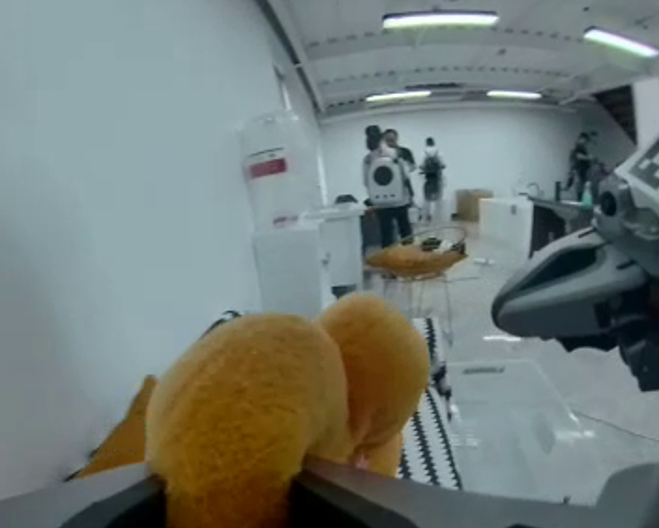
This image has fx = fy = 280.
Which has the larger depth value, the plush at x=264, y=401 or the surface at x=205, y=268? the surface at x=205, y=268
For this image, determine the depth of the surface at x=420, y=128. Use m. 5.82 metres
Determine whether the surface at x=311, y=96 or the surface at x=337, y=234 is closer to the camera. the surface at x=337, y=234
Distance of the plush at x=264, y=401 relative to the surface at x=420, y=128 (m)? 6.65 metres
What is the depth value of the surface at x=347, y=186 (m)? 6.06 metres
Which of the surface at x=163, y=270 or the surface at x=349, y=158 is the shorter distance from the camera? the surface at x=163, y=270
